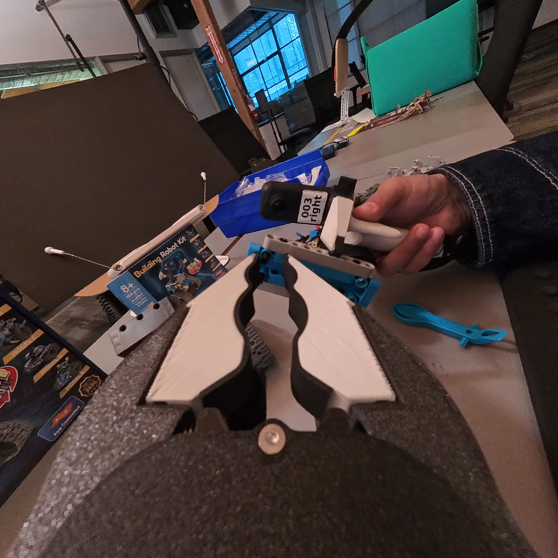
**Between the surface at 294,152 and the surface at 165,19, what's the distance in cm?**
538.7 cm

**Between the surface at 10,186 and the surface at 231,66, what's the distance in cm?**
461.9 cm

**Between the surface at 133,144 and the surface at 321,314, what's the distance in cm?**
53.1 cm

